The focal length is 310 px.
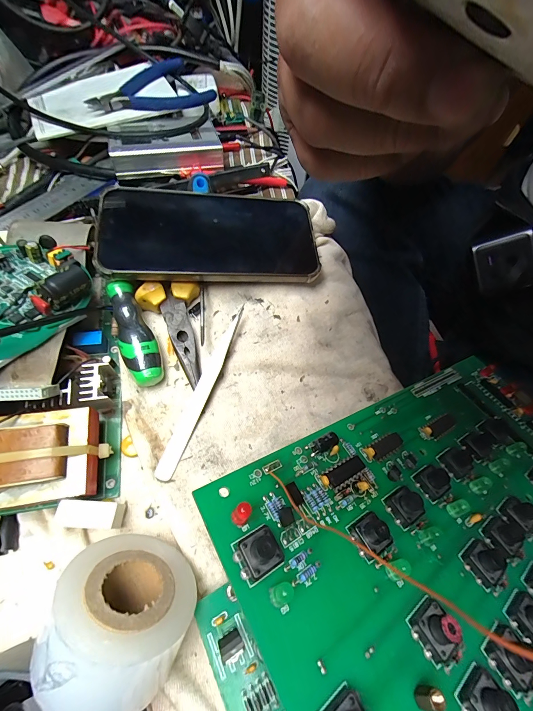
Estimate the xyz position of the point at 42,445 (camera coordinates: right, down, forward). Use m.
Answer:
(-0.117, 0.047, 0.159)

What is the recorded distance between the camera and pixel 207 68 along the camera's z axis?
1.169 feet

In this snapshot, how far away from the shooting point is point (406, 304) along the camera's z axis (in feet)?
1.008

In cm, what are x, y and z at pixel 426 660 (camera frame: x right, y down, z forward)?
(4.9, 9.2, 9.3)

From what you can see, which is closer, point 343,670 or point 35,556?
point 343,670

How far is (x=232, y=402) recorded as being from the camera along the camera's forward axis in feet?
0.692

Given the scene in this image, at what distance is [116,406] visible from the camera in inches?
8.10

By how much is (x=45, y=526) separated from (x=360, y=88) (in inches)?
9.68

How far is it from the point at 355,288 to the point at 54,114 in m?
0.318

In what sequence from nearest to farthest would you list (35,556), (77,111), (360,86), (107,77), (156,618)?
(360,86) → (156,618) → (35,556) → (77,111) → (107,77)

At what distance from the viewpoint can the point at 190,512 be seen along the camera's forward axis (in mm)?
181

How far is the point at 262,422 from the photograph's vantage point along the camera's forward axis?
203mm

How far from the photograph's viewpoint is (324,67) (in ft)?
0.266

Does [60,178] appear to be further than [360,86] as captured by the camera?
Yes

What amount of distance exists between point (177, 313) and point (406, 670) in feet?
0.699

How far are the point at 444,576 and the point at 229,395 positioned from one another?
146mm

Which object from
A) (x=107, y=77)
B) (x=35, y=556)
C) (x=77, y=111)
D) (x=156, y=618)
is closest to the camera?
(x=156, y=618)

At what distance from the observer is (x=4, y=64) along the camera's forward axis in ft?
0.987

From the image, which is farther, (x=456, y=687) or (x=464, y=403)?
(x=464, y=403)

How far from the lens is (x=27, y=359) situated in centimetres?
17.8

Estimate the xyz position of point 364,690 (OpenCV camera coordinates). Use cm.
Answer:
(2.7, 9.2, 8.4)

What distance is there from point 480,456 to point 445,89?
154 mm

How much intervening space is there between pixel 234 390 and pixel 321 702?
154mm
